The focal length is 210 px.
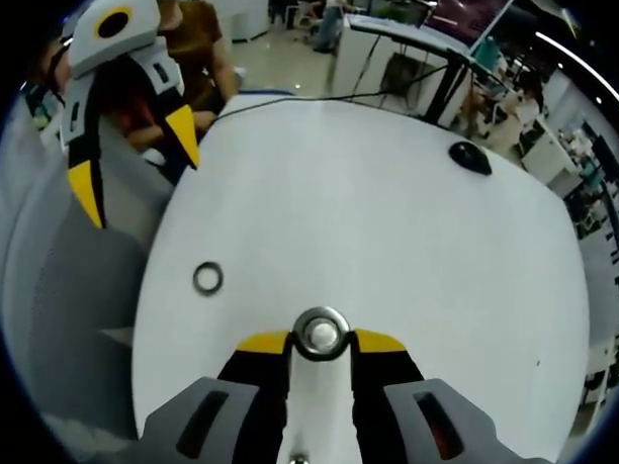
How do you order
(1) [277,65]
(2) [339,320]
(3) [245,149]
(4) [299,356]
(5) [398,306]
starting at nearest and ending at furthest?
(2) [339,320] → (4) [299,356] → (5) [398,306] → (3) [245,149] → (1) [277,65]

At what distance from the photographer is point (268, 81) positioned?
78.87 inches

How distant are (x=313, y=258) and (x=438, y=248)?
153 millimetres

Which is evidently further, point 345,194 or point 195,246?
point 345,194

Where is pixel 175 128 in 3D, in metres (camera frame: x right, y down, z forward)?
(-0.095, -0.074, 0.118)

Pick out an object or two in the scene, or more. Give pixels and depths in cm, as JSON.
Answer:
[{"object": "washer", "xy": [319, 332], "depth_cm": 12.6}]

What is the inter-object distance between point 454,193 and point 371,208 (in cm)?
15.6

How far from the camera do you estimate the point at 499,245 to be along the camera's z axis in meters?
0.24

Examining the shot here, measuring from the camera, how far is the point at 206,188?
24.2 cm

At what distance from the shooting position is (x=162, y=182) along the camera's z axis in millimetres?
229

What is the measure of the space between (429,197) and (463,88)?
1.98 m

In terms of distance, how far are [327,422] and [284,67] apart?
10.505 ft

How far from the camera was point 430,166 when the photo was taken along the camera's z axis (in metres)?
0.29

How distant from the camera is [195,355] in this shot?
157 mm

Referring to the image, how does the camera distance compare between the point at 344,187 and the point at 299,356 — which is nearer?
the point at 299,356

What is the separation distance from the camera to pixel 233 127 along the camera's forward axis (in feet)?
0.98

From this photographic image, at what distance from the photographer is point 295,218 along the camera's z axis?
0.754 feet

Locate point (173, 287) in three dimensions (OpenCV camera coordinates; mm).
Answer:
(-141, 56, 185)
